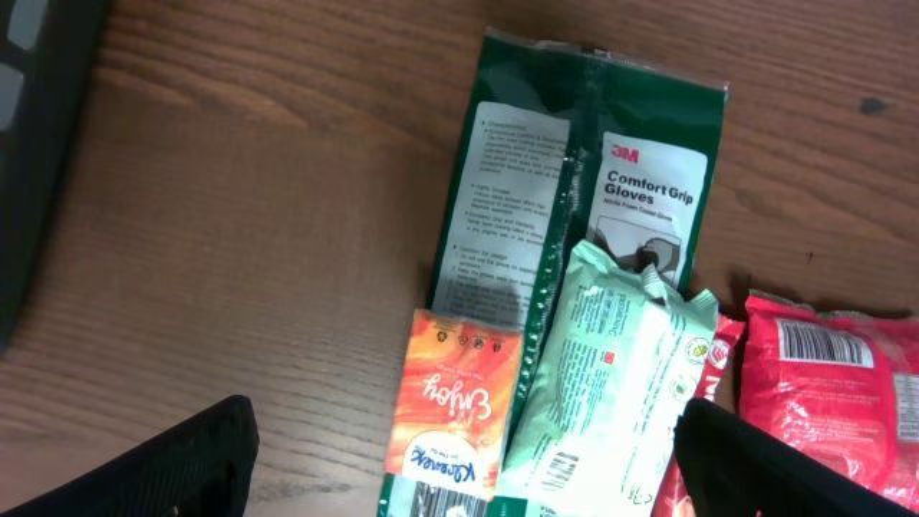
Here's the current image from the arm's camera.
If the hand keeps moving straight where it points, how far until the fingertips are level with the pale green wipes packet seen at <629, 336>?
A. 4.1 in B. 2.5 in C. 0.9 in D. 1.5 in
A.
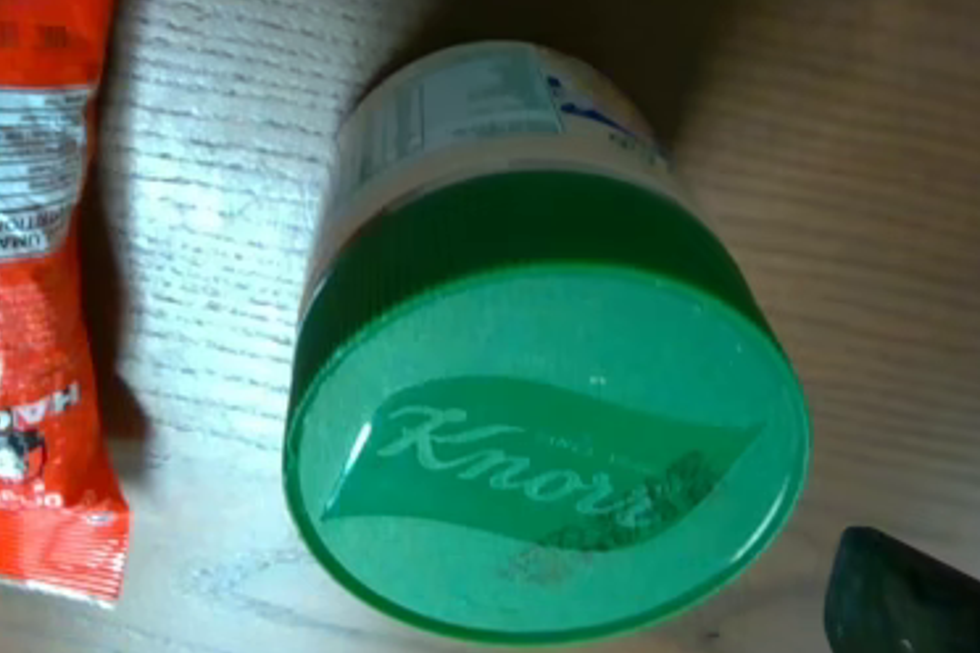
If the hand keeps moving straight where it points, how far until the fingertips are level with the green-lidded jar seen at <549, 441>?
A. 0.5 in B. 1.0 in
A.
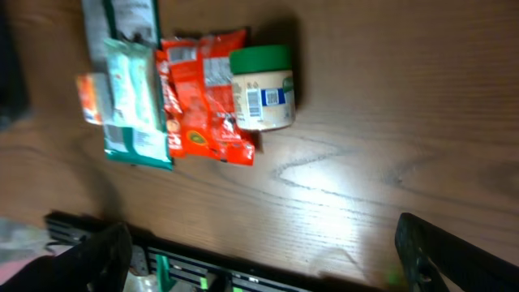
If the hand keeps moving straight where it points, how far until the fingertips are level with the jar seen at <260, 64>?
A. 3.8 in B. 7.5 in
B.
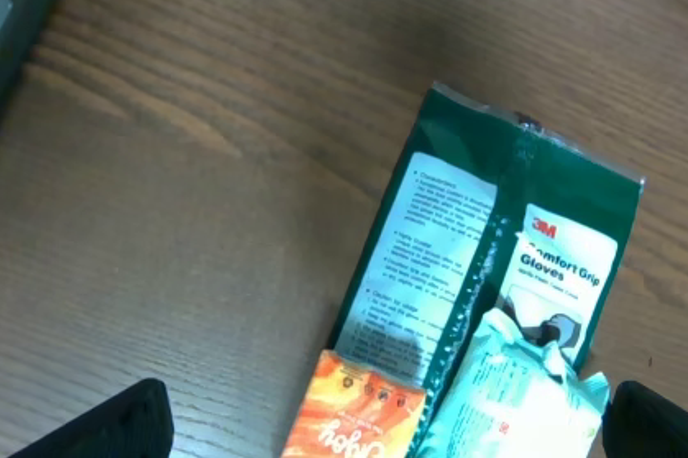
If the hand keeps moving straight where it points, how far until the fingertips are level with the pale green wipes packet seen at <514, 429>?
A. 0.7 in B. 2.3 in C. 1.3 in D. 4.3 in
D.
